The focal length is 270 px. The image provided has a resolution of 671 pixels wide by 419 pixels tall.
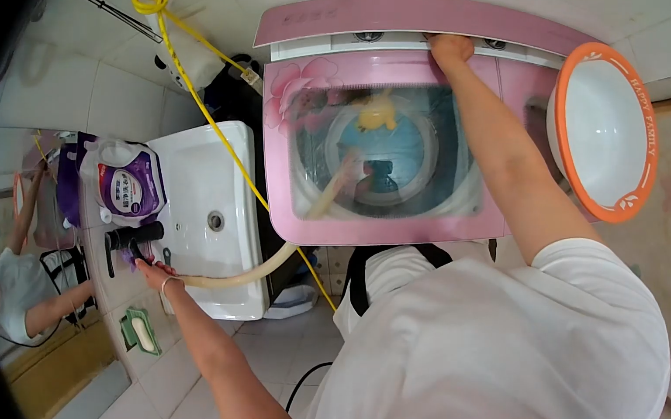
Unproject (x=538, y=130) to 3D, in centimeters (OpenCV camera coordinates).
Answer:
(40.8, -17.0, 41.8)

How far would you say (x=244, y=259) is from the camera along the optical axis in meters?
0.61

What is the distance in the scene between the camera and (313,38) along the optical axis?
0.44 m

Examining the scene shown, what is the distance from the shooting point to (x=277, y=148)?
48.1cm

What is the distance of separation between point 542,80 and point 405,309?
1.762 ft

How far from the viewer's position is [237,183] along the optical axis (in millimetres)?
598

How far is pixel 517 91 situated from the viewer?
0.40 meters

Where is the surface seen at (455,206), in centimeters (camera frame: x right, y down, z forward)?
(24.6, -0.6, 51.5)

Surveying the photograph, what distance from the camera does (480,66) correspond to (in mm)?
414

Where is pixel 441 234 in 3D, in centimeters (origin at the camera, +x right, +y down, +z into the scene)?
(19.9, 4.7, 47.7)

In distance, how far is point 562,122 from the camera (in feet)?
0.96

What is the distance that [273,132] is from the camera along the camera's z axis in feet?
1.56

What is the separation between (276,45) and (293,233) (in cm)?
36.8

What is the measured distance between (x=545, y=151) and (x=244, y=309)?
786 mm

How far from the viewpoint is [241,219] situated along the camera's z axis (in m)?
0.61

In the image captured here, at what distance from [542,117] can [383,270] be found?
463 mm
